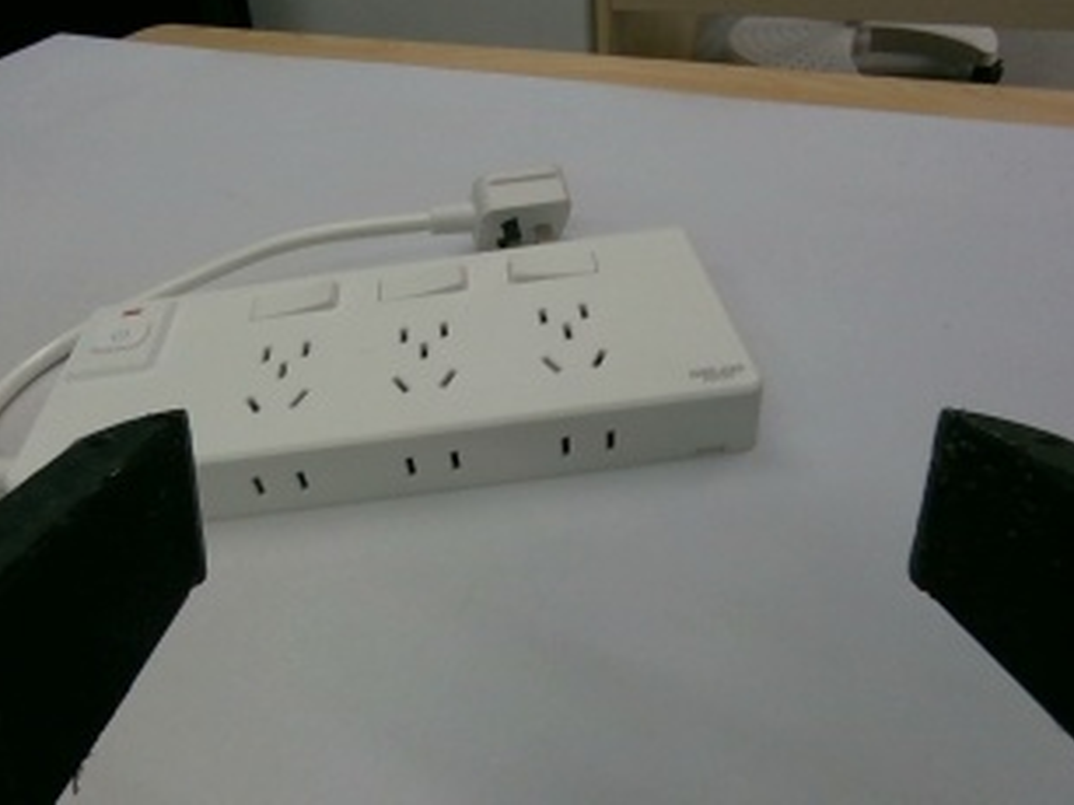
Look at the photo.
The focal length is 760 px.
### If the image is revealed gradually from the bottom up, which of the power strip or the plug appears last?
the plug

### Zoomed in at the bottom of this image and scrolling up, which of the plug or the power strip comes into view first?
the power strip

